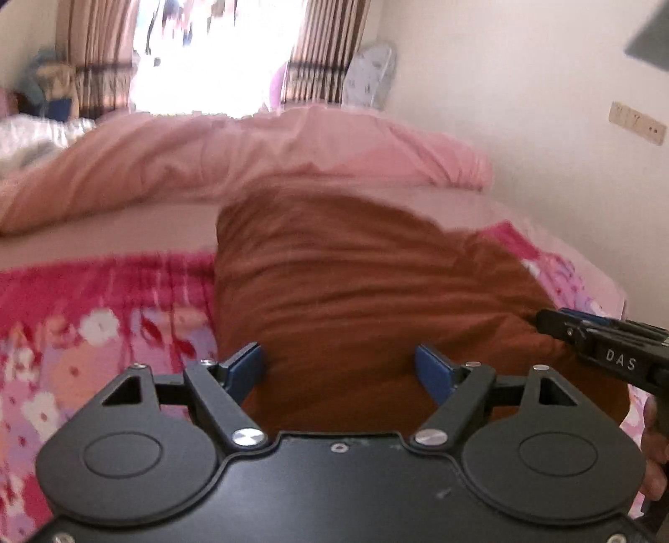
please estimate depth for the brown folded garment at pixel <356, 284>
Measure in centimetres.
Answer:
~20.1 centimeters.
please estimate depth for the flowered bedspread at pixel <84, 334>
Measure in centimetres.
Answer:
~22.7 centimeters.
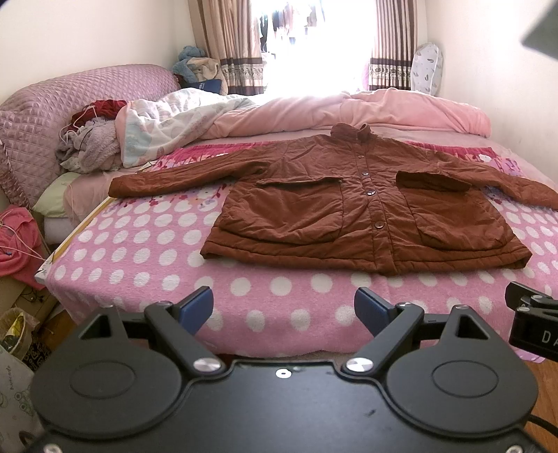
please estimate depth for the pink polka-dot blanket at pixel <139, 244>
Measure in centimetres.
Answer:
~48.7 centimeters.
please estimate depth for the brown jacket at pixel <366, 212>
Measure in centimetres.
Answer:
~45.1 centimeters.
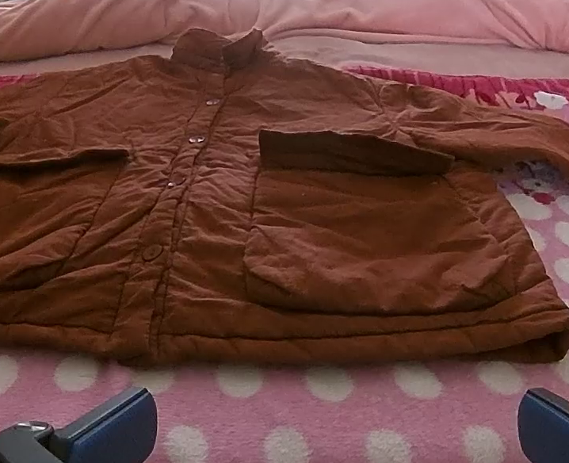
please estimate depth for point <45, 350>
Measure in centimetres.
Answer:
~38.0 centimeters.
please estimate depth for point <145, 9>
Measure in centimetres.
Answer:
~100.9 centimeters.
